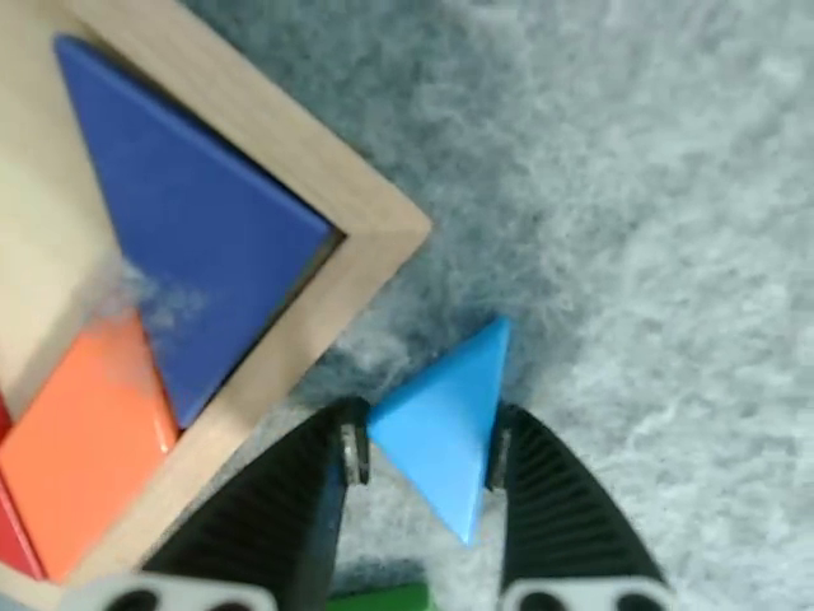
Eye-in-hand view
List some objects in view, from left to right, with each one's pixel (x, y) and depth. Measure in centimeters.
red puzzle block: [17, 551]; 12.0 cm
wooden puzzle tray: [60, 234]; 10.3 cm
orange puzzle block: [99, 427]; 11.0 cm
dark blue triangle block: [219, 245]; 9.7 cm
dark blue triangle block: [435, 428]; 11.0 cm

